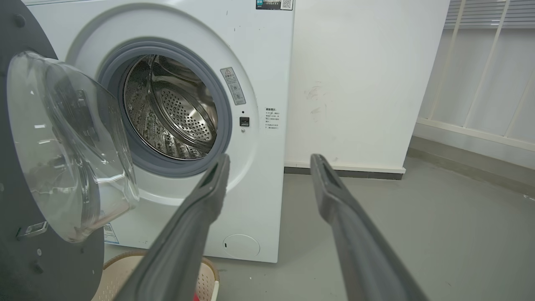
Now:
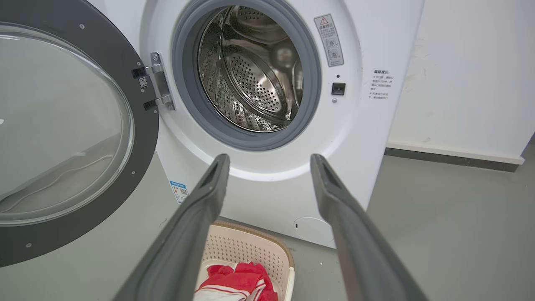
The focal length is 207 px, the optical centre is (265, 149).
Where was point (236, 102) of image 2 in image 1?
[167, 133]
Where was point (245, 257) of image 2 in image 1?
hidden
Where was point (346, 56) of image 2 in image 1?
[246, 97]
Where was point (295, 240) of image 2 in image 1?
[224, 260]
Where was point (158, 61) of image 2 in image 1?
[82, 97]
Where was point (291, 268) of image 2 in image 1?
[216, 282]
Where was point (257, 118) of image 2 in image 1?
[189, 148]
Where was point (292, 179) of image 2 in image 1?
hidden
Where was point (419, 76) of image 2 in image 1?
[323, 110]
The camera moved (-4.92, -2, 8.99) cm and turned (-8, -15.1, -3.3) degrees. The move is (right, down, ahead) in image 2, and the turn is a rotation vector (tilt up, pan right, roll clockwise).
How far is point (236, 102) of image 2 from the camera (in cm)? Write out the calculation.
Same point in image 1: (167, 133)
Lens distortion: small
With the camera's turn undone = (167, 133) rotated by (8, 15.1, 3.3) degrees = (228, 102)
Parallax in x = 228 − 236 = -8 px, too small to triangulate
Depth by eye ≈ 76.1 cm
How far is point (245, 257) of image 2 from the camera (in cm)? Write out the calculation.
Same point in image 1: hidden, so can't triangulate
Depth by eye ≈ 56.3 cm
